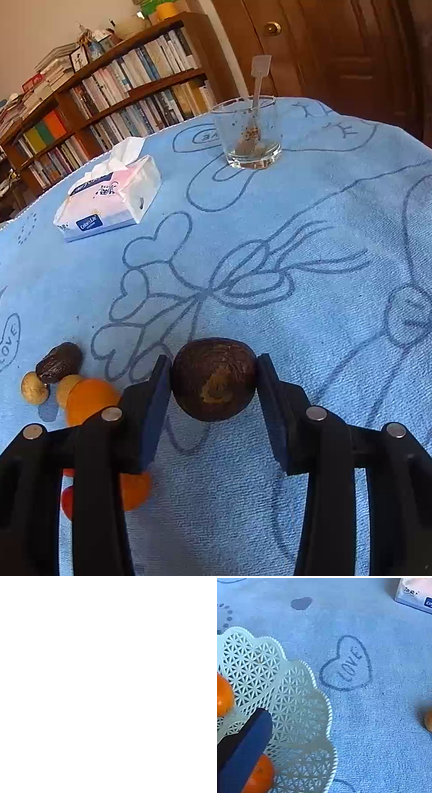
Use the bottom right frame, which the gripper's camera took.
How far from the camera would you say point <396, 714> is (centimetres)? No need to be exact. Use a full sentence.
Looking through the camera, point <396, 714> is about 23 cm away.
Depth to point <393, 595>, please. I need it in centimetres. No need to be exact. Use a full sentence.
Looking through the camera, point <393, 595> is about 35 cm away.
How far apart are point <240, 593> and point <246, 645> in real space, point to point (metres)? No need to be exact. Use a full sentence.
In the real scene, point <240, 593> and point <246, 645> are separated by 0.16 m, point to point.
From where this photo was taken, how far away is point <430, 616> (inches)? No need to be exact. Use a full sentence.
Point <430, 616> appears at a camera distance of 13 in.
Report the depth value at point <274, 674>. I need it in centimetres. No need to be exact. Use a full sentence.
From the lens, point <274, 674> is about 21 cm away.
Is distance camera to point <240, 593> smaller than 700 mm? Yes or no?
yes
